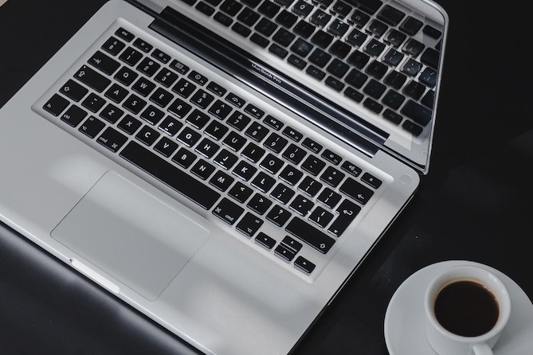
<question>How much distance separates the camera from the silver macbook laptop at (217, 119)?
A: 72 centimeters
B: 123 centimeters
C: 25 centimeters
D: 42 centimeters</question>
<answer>B</answer>
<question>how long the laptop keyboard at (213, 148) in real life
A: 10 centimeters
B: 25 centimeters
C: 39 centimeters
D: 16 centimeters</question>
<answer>B</answer>
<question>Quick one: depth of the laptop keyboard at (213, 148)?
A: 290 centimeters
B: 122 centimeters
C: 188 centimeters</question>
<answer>B</answer>
